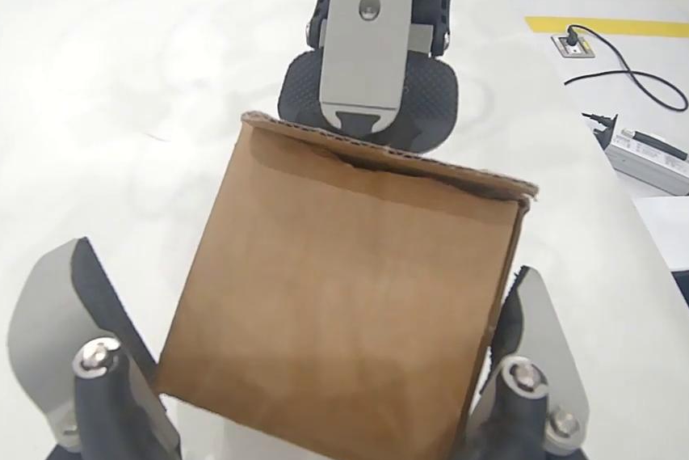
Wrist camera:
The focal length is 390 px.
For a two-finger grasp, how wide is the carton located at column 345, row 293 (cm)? 8.4 cm
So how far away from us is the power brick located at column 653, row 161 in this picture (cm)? 95.9 cm
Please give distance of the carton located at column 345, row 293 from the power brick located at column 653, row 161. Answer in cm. 124.0 cm
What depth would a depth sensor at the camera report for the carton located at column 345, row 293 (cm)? 10.5 cm
